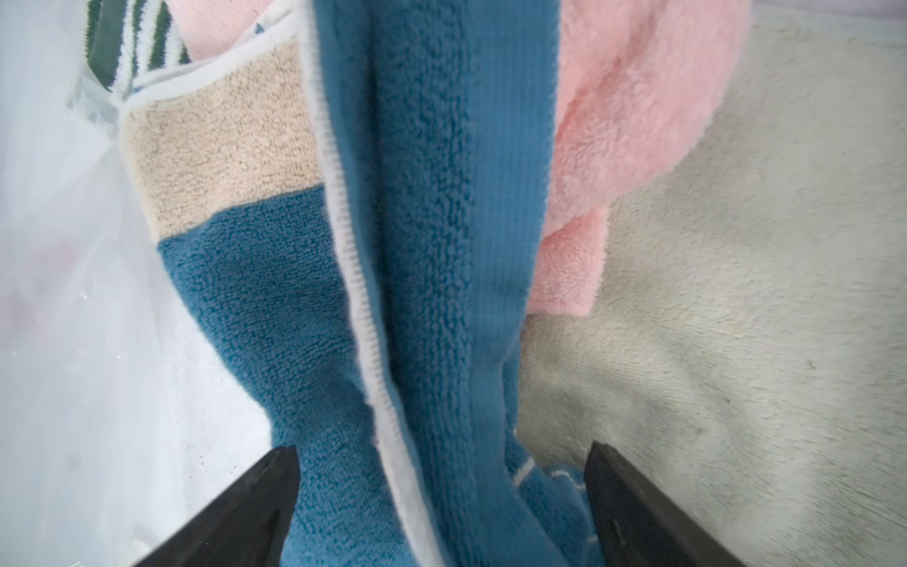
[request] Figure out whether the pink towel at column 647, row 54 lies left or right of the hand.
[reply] Confirmed: right.
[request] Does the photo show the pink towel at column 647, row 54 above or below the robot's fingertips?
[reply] In the photo, the pink towel at column 647, row 54 is above the robot's fingertips.
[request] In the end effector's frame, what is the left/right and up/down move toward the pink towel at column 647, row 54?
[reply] It's 5.0 cm right and 10.0 cm up.
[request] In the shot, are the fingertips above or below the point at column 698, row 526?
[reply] The fingertips appear above the point at column 698, row 526 in the shot.
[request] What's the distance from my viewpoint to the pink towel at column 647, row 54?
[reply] Close to 7.9 cm.
